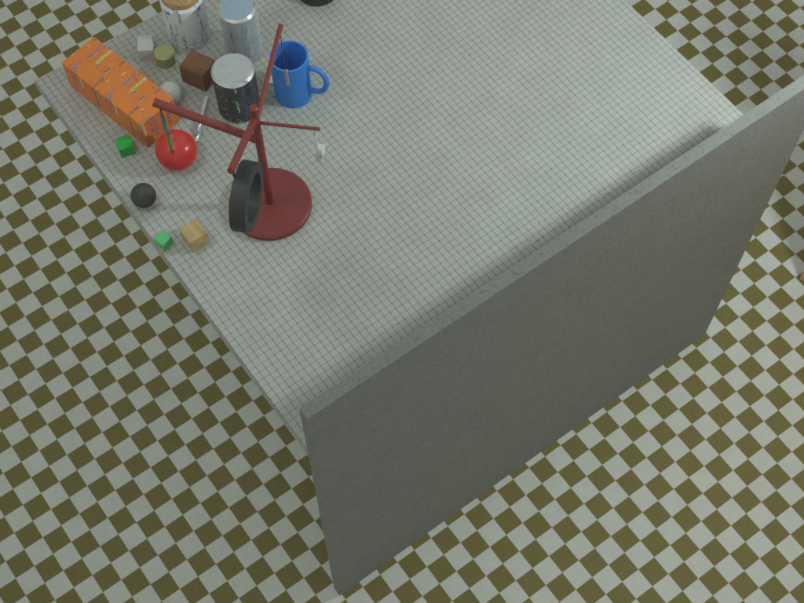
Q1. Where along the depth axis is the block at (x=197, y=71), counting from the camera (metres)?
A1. I'd estimate 2.24 metres.

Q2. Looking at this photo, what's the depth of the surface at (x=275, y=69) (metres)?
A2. The depth is 2.17 metres.

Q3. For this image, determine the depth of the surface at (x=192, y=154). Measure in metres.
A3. 2.16 metres, roughly.

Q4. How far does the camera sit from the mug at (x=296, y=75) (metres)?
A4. Estimated at 2.18 metres.

